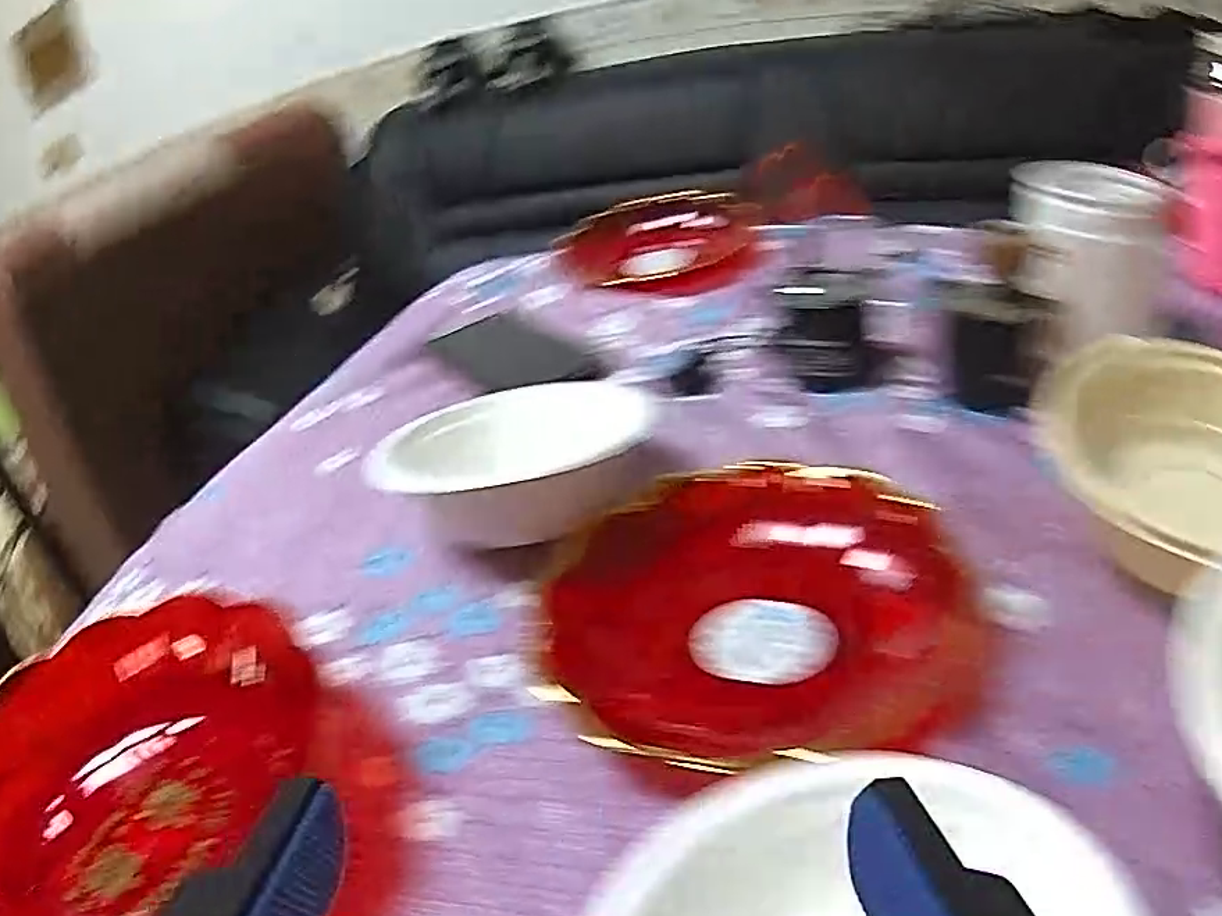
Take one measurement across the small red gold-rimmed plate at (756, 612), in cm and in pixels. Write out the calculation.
Actual size ≈ 15.7 cm
Edges: (539, 644), (975, 586)
Apparent size = √((975 − 539)² + (644 − 586)²) = 440 px
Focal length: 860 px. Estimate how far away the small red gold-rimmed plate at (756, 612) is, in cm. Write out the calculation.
Distance from the camera = focal length × actual size / apparent size = 860 × 15.7 / 440 = 30.7 cm
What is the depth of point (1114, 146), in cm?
113.4
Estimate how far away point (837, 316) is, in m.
0.43
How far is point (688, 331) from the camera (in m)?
0.55
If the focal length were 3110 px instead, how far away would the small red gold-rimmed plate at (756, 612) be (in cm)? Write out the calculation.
Distance from the camera = focal length × actual size / apparent size = 3110 × 15.7 / 440 = 111.0 cm
